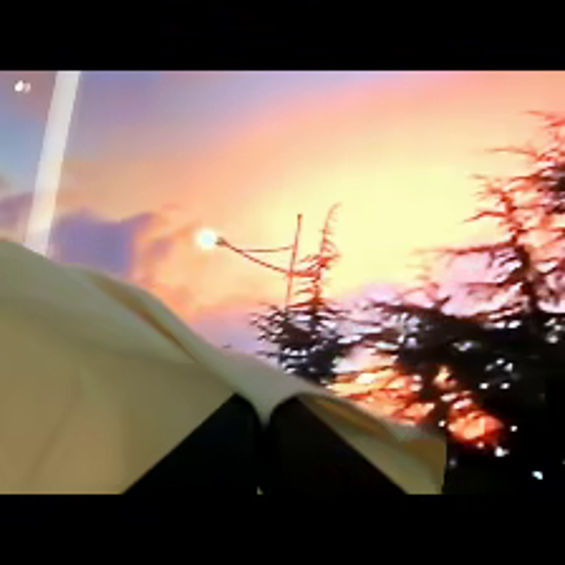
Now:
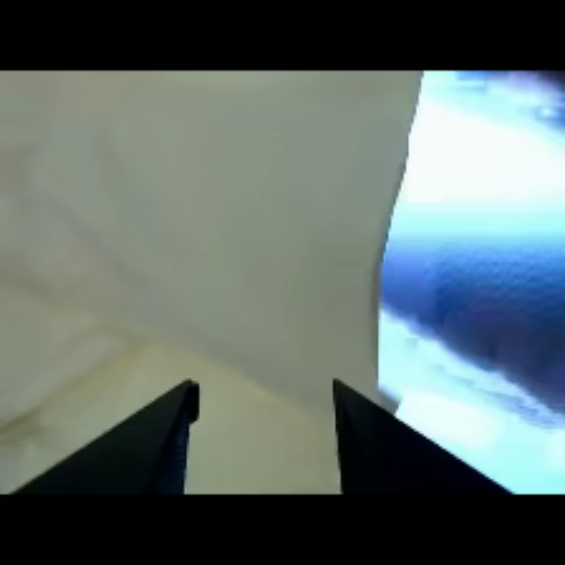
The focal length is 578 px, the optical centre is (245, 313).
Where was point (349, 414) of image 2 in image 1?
on the gripper
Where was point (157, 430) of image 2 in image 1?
on the gripper
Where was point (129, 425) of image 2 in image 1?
on the gripper
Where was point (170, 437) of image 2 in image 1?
on the gripper
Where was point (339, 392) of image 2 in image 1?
on the gripper
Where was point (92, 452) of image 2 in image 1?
on the gripper
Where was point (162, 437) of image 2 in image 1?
on the gripper
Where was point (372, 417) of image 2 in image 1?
on the gripper
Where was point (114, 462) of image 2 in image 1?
on the gripper
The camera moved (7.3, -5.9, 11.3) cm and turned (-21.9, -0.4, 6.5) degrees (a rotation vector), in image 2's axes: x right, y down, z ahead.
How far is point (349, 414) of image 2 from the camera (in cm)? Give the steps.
In image 1: it moves with the camera, so can't triangulate
Depth by eye ≈ 14.2 cm
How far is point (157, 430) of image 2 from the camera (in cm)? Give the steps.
In image 1: it moves with the camera, so can't triangulate
Depth by eye ≈ 13.0 cm
